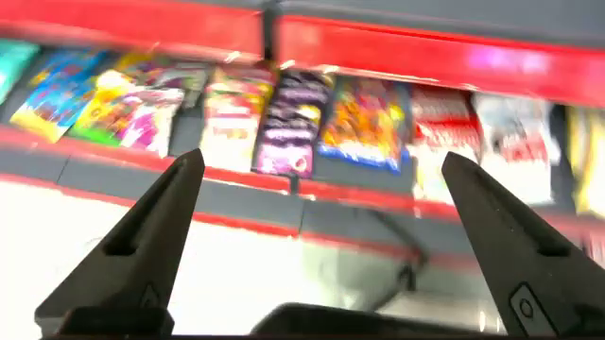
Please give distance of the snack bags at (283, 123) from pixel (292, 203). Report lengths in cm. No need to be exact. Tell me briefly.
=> That's roughly 41 cm.
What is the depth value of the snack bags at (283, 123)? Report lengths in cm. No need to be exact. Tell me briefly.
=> Estimated at 64 cm.
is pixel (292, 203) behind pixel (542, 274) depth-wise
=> Yes.
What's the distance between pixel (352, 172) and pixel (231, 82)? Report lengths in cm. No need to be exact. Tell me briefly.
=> About 32 cm.
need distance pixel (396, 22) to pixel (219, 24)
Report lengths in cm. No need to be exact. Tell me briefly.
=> Around 14 cm, point to point.
